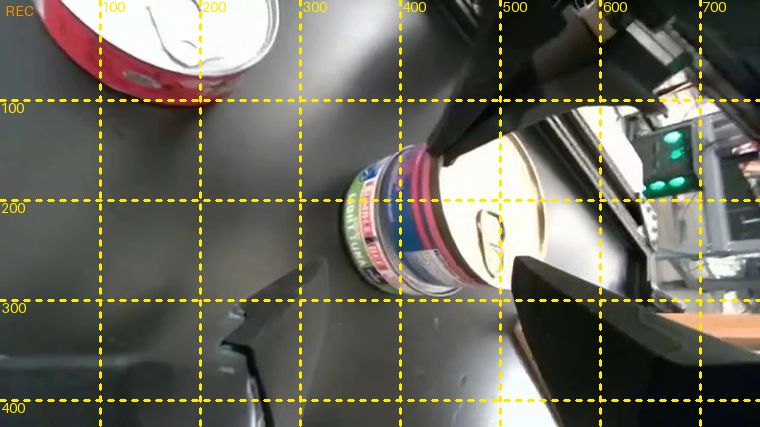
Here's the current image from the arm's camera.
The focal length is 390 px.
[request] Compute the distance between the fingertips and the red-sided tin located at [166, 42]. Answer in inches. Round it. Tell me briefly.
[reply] Around 5 inches, I'd say.
